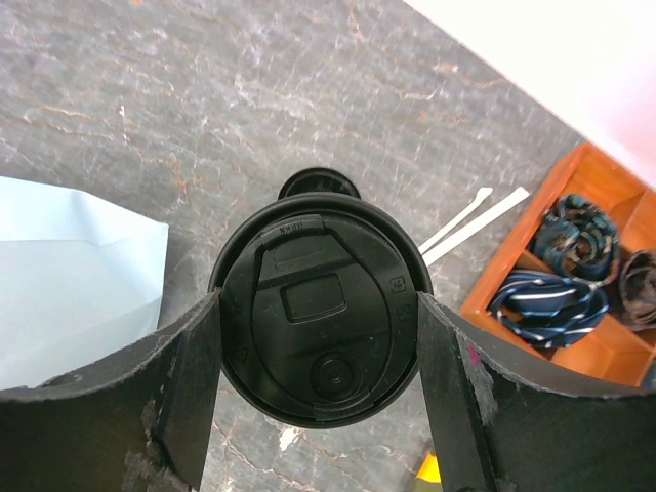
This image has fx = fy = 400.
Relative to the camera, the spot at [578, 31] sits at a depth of 460 mm.
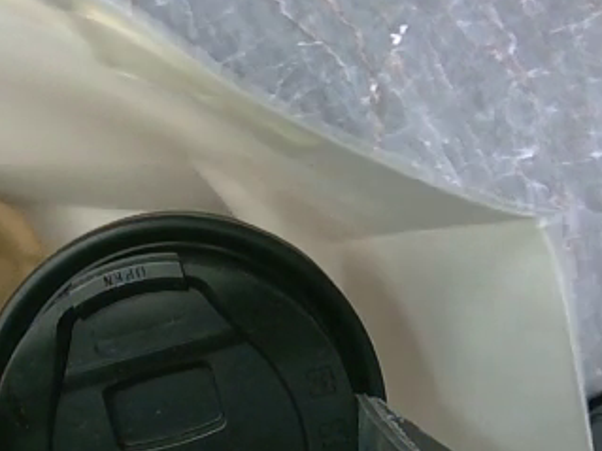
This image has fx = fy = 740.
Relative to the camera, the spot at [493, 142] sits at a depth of 412 mm.
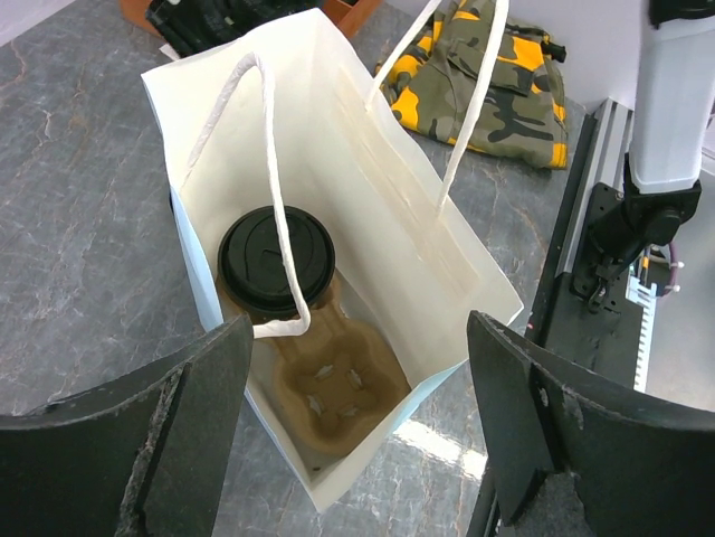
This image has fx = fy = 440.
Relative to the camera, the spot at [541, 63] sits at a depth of 657 mm.
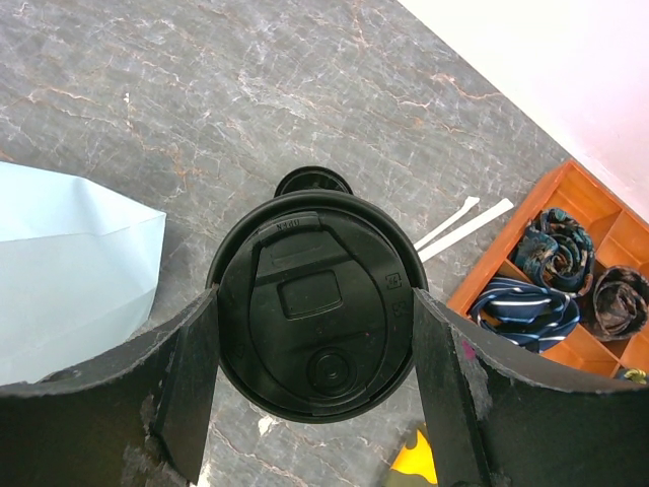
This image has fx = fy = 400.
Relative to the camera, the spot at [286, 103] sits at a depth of 493 mm.
